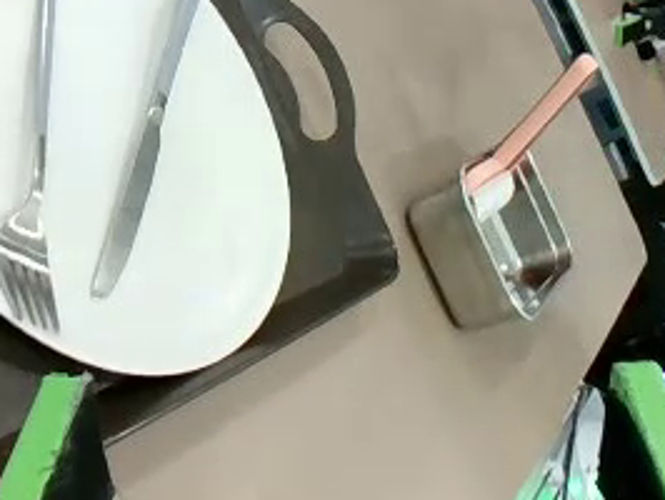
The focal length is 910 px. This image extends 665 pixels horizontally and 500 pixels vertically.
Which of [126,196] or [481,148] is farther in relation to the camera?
[481,148]

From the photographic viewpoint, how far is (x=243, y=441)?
0.448m

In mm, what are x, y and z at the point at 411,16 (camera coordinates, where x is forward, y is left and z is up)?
(818, -73, 215)

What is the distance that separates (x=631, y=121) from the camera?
6.739ft

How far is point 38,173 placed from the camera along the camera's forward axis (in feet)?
1.234

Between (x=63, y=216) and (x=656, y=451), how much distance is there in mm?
317

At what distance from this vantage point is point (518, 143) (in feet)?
2.224

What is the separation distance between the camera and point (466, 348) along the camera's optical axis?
2.221 ft

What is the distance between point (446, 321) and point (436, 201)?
0.295 feet

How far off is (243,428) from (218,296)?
0.069 meters

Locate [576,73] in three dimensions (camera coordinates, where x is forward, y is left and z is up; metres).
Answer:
(0.652, -0.182, 0.129)

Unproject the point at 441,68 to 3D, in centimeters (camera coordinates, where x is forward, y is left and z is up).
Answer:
(83.2, -10.2, 16.8)

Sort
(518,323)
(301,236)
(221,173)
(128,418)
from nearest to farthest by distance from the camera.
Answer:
1. (128,418)
2. (221,173)
3. (301,236)
4. (518,323)

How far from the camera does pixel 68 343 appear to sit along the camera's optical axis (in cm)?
35.1

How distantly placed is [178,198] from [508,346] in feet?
1.252

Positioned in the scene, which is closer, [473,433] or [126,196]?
[126,196]

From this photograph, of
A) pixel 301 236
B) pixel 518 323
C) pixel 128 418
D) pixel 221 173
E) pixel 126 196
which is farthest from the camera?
pixel 518 323

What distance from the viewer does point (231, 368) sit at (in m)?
0.435

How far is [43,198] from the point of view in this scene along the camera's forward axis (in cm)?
37.5

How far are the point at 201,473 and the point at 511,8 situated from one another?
86.5cm

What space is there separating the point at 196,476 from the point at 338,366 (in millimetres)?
146

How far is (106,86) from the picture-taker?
433mm

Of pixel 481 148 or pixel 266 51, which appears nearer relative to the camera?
pixel 266 51
